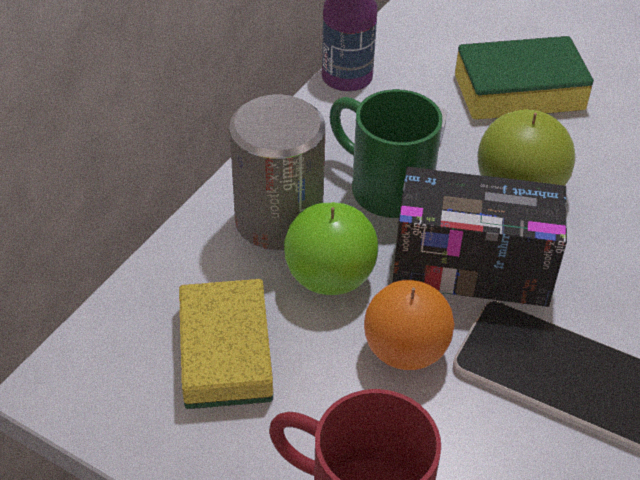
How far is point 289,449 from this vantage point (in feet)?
2.280

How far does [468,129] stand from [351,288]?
0.245m

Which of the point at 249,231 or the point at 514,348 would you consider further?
the point at 249,231

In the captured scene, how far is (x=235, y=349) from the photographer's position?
0.758 metres

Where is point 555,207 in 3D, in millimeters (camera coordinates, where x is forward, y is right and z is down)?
(795, 179, -25)

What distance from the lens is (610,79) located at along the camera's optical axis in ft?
3.368

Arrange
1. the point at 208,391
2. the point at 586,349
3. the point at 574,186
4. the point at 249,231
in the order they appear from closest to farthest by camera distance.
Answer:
the point at 208,391 < the point at 586,349 < the point at 249,231 < the point at 574,186

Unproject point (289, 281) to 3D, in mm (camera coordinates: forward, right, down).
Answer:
(838, -24, 33)

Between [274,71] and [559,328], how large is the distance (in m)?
0.761

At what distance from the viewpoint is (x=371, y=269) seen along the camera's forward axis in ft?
2.644

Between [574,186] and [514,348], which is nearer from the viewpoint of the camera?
[514,348]

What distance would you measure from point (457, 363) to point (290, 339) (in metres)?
0.127

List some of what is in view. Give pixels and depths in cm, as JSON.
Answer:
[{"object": "sponge", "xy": [522, 76], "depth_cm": 96.9}]

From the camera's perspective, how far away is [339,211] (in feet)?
2.621

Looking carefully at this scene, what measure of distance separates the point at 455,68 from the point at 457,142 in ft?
0.326

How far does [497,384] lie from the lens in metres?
0.763

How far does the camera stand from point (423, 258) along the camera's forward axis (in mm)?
806

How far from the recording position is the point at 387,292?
2.486ft
